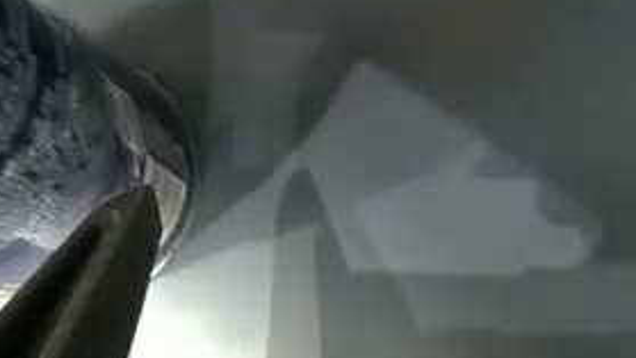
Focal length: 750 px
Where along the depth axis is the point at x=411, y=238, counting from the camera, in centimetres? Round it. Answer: 21cm
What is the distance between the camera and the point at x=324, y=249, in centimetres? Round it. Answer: 21cm
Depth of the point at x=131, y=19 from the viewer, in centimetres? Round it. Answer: 23cm
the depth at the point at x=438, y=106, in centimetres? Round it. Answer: 22cm
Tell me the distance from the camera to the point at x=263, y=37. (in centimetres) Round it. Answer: 23cm
